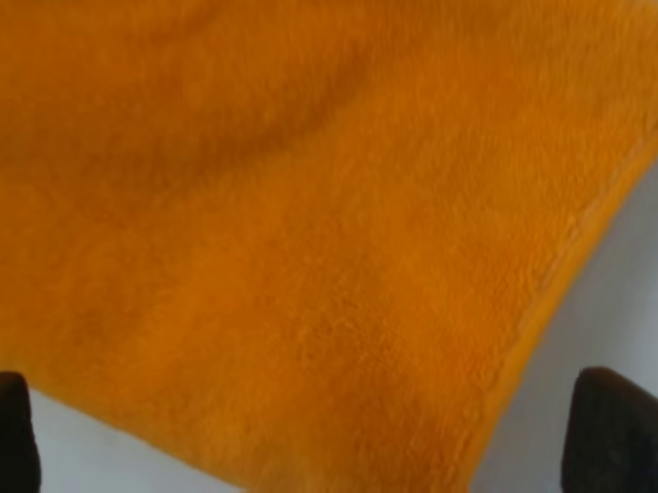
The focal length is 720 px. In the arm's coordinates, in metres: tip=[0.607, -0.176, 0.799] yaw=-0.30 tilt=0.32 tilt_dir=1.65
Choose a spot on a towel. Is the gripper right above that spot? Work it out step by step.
Towel: at (250, 156)
Going straight down, the gripper lands at: (317, 308)
Gap right in the image ≈ -0.018 m
Gap up in the image ≈ 0.037 m
Image right, in the arm's axes = (cos(yaw), sin(yaw)) = (cos(-0.30), sin(-0.30)) = (0.955, -0.296)
Image up, in the arm's axes = (-sin(yaw), cos(yaw)) = (0.296, 0.955)
Move = gap right × image right + gap up × image up = -0.018 × (0.955, -0.296) + 0.037 × (0.296, 0.955) = (-0.006, 0.041) m
Goal = tip + move = (0.607, -0.176) + (-0.006, 0.041) = (0.601, -0.135) m
Distance to move = √((-0.006)² + 0.041²) = 0.041 m
Lined up (within 0.02 m)? 0.041 ≥ 0.02, so no
